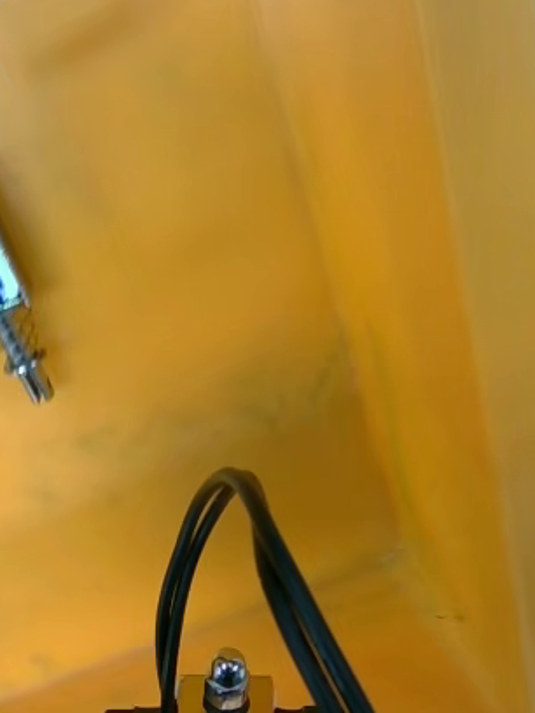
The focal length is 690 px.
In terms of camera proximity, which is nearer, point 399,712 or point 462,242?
point 462,242

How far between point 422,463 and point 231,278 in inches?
2.35

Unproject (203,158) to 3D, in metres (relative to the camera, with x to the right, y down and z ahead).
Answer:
(-0.014, -0.042, 0.149)

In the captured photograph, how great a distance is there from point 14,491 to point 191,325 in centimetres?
6.2

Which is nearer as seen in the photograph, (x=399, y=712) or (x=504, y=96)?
(x=504, y=96)

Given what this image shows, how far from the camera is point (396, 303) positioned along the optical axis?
13.1 centimetres

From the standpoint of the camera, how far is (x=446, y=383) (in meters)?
0.120

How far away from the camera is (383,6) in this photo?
93mm

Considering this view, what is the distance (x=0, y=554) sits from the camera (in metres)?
0.173

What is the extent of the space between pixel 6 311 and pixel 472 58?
0.096 meters

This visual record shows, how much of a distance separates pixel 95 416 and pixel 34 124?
0.219 feet

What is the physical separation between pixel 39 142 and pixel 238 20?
0.047 meters

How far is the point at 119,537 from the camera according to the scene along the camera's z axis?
0.585 feet

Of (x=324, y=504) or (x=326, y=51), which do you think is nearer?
(x=326, y=51)

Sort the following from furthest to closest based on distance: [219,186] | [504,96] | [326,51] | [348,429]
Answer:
[348,429] > [219,186] > [326,51] > [504,96]

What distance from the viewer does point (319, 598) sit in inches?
7.66

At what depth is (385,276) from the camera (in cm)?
13.2

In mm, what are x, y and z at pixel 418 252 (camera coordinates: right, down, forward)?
(24, -16, 111)

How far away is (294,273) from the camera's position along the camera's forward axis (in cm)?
16.2

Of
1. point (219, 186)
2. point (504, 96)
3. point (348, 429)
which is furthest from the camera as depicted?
point (348, 429)

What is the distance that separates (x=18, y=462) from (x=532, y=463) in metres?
0.117

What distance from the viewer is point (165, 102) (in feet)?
0.471

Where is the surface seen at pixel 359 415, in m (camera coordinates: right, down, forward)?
(0.024, 0.015, 0.179)
